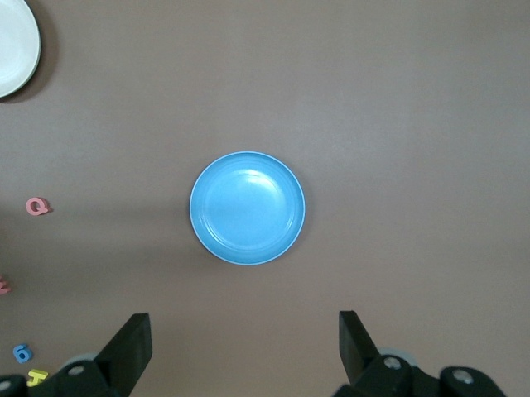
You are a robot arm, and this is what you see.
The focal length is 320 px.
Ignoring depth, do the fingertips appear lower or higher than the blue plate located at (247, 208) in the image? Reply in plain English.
The fingertips are lower in the image.

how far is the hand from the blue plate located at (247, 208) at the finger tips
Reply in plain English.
It measures 0.404 m.

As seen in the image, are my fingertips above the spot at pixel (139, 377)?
Yes.

